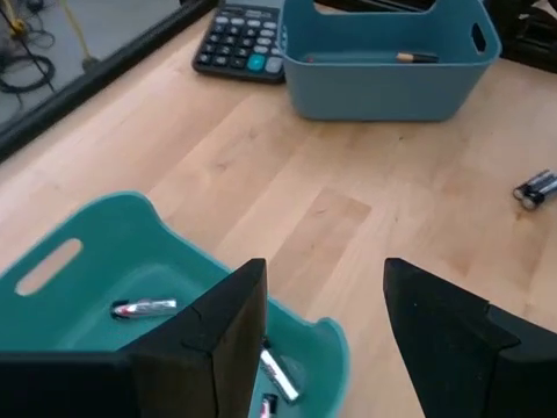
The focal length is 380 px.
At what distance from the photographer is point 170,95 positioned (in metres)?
0.442

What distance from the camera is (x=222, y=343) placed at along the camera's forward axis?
6.6 centimetres

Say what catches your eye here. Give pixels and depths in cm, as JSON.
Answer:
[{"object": "teal bin", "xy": [69, 273], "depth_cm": 26.3}]

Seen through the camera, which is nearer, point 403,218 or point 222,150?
point 403,218

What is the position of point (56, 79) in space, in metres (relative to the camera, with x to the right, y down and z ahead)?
(-1.097, -0.640, 1.885)

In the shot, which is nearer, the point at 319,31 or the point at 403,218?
the point at 403,218

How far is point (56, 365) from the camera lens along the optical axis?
0.116ft

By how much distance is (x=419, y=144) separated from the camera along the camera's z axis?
37.8cm

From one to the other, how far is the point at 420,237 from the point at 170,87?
330mm

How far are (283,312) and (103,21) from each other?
95.53 inches

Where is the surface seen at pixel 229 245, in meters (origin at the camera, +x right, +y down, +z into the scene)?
(-0.042, 0.031, 0.324)

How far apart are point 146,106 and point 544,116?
1.437ft

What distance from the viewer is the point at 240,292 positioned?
0.274 ft

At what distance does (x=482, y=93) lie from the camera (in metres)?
0.416

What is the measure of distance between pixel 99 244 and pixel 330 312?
6.94 inches

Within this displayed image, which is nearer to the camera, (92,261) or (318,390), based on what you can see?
(318,390)

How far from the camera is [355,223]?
329 millimetres

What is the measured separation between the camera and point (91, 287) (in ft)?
0.923
